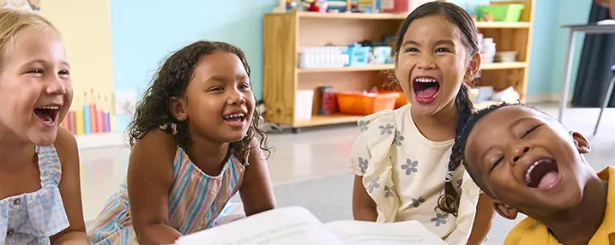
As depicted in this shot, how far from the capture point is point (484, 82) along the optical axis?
4409 mm

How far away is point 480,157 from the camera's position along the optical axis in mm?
897

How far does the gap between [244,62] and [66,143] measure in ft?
1.42

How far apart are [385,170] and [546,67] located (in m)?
4.33

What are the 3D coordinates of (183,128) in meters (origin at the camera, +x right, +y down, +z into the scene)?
(-0.28, 0.01, 1.21)

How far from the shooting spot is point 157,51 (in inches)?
116

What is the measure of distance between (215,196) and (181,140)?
0.15m

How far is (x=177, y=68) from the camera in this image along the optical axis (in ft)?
3.84

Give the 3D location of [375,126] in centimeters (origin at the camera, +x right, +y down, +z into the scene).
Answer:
(15, 1, 128)

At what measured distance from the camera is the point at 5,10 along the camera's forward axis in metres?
0.94

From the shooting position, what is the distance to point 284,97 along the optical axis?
129 inches

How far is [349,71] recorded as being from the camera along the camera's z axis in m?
3.75

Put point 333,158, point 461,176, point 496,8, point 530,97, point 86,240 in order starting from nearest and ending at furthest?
point 86,240
point 461,176
point 333,158
point 496,8
point 530,97

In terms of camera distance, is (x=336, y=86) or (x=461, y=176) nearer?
(x=461, y=176)

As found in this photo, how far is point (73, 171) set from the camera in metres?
1.00

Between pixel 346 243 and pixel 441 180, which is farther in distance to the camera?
pixel 441 180

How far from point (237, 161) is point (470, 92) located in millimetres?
582

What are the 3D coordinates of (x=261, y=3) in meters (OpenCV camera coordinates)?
(-0.29, -0.73, 3.31)

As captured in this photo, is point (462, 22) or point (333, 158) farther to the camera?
point (333, 158)

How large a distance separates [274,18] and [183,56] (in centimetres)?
213

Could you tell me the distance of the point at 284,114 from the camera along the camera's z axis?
328 centimetres

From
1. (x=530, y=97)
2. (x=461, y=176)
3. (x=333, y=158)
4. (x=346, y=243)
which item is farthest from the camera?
(x=530, y=97)

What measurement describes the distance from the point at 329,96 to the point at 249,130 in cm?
229
